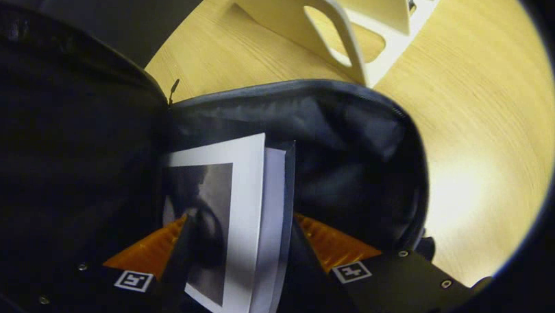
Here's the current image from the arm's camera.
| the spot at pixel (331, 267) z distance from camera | 7.2 cm |
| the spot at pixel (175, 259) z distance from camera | 7.7 cm |
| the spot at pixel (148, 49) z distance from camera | 43.6 cm |
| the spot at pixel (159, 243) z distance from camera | 8.9 cm |
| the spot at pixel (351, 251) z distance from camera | 8.2 cm |
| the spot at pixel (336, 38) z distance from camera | 22.4 cm |
